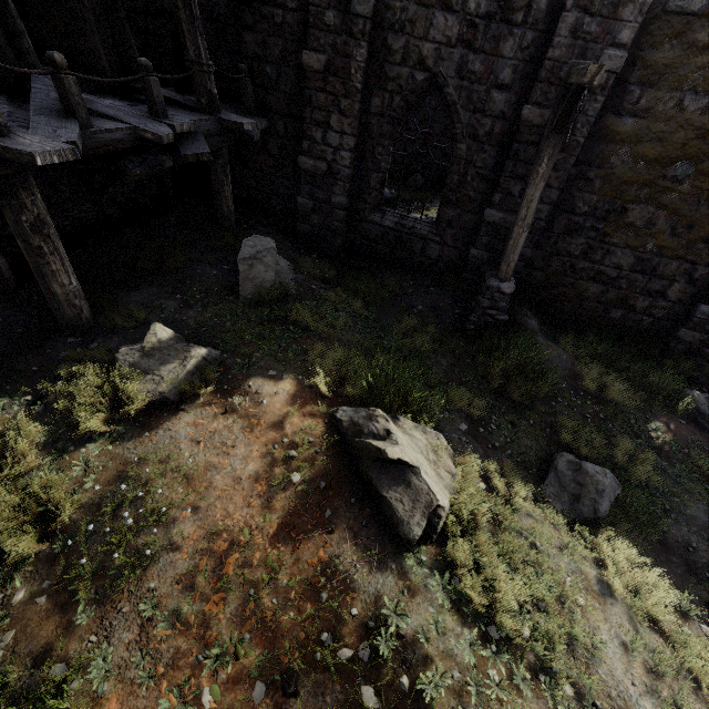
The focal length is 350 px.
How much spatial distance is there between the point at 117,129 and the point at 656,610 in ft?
30.5

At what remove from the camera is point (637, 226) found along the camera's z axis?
7.89 meters

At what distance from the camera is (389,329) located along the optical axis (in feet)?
25.4

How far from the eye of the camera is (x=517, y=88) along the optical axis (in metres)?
7.12

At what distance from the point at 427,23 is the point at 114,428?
8961 millimetres

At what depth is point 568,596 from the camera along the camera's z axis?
372 cm

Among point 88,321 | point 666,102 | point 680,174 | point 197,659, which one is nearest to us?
point 197,659

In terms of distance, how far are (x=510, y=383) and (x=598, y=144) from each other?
17.5 ft

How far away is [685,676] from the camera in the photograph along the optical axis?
11.5 ft

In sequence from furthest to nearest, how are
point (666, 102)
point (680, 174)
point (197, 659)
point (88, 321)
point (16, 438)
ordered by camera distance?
point (680, 174) → point (666, 102) → point (88, 321) → point (16, 438) → point (197, 659)

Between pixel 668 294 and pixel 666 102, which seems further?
pixel 668 294

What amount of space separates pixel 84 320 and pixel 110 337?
0.50m

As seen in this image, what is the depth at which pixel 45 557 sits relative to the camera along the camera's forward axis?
339 centimetres

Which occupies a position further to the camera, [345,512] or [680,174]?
[680,174]

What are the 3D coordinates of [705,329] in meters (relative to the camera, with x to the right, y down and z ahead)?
(8.31, -0.59, 8.41)

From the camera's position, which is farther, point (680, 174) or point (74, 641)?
point (680, 174)

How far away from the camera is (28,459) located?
13.0 ft

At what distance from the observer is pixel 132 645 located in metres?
2.98

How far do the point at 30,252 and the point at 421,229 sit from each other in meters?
7.82

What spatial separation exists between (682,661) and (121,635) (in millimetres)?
5435

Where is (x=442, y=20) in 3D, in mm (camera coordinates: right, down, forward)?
(1702, -6455, 6852)

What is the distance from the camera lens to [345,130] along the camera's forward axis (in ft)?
26.6

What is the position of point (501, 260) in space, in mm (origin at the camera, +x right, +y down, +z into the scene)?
(3033, -1934, 7324)
